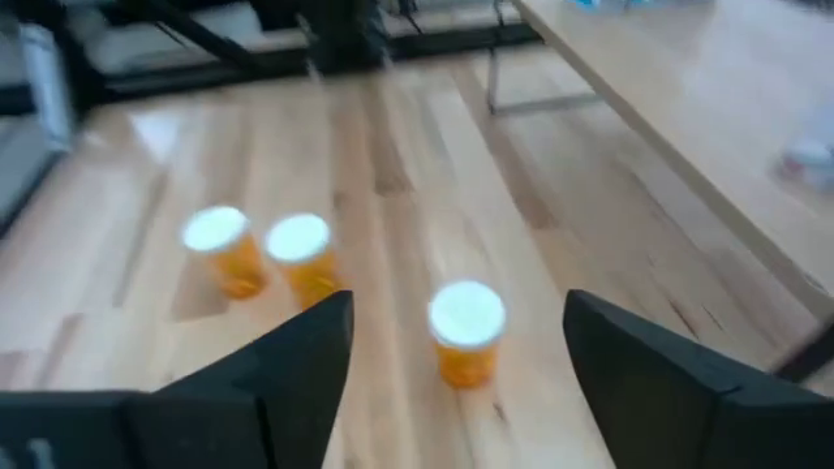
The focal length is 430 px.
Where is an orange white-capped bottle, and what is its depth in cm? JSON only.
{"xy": [467, 313], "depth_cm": 25.2}
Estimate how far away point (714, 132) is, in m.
0.229
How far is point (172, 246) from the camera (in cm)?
39.8
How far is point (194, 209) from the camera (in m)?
0.434
